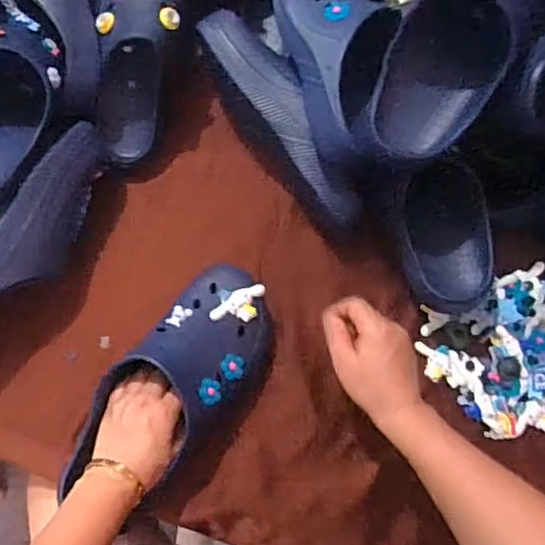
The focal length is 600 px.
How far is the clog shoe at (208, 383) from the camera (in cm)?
60.4
